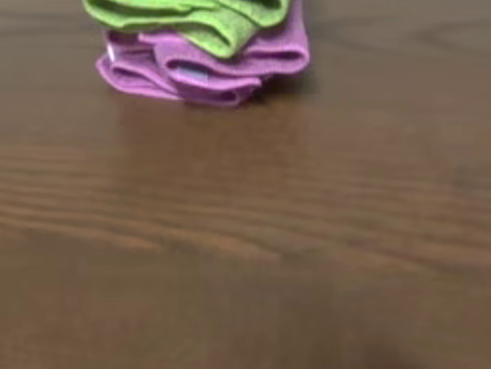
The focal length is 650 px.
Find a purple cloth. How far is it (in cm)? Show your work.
Position in the image: (154, 66)
Endpoints: (108, 83), (306, 39)
Apparent span = √((306 − 108)² + (83 − 39)²) = 203 px
Real span ≈ 13.9 cm
Depth = focal length × real span / apparent span = 650 × 13.9 / 203 = 44.5 cm
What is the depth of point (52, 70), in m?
0.489
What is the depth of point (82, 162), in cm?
39.6
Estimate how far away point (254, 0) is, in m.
0.392
